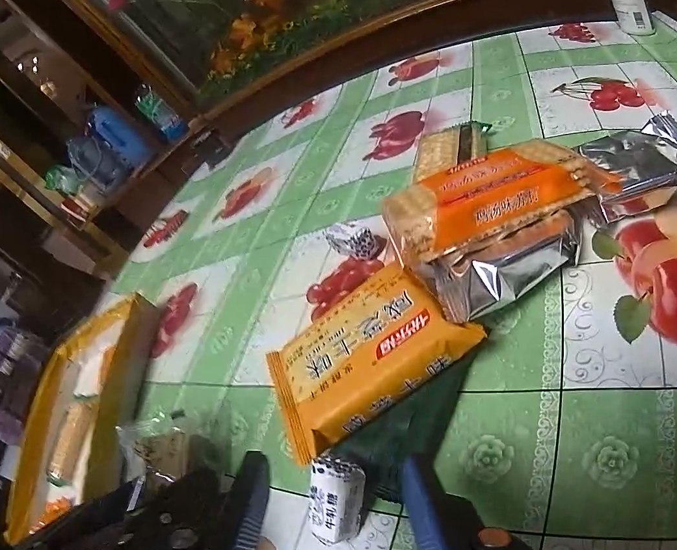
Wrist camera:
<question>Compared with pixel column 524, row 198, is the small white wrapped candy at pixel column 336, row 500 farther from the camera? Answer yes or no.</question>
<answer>No</answer>
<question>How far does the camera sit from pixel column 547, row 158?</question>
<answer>Around 175 mm</answer>
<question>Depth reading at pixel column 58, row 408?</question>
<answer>Around 379 mm</answer>
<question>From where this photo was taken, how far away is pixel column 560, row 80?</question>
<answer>Around 294 mm</answer>
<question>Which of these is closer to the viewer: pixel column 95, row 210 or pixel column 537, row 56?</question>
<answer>Pixel column 537, row 56</answer>
